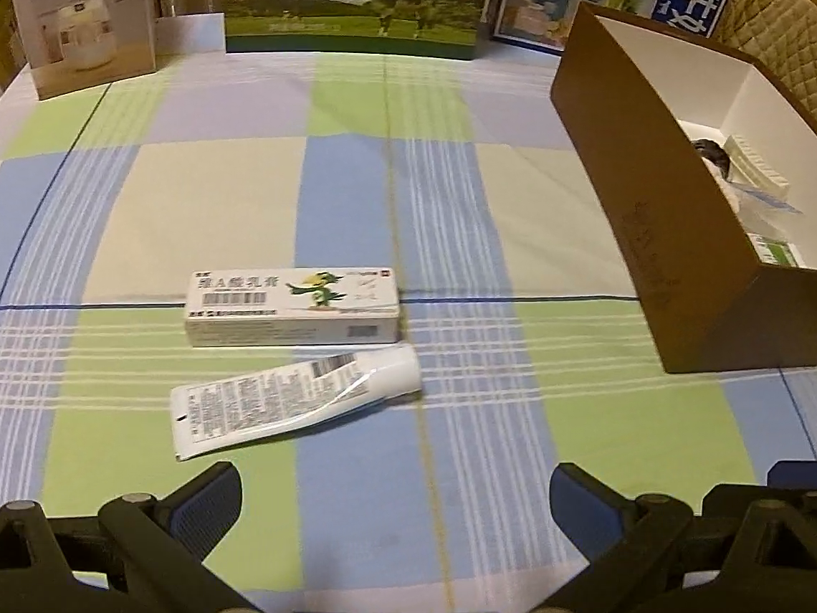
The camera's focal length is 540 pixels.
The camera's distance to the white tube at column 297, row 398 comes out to 28.3 cm.
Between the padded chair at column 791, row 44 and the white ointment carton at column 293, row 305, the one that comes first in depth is the white ointment carton.
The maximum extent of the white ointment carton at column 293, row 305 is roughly 12.7 cm.
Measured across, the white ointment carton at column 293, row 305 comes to 4.7 cm.
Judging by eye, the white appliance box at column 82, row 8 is 36.4 cm from the camera.
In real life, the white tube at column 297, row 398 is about 14.2 cm long.
